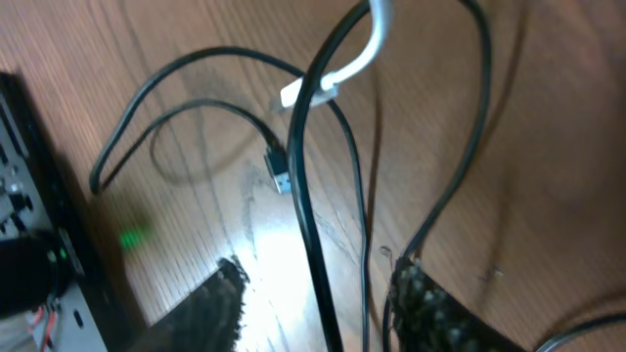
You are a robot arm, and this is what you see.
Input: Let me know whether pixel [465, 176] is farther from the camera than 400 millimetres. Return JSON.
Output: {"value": false}
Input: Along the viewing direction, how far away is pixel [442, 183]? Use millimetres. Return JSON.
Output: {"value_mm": 205}
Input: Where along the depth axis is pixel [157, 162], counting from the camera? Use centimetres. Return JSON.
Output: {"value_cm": 27.1}
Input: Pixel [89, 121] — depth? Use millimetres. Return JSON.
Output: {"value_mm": 295}
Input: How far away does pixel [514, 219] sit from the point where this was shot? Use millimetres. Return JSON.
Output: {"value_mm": 192}
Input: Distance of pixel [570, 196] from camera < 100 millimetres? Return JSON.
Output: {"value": false}
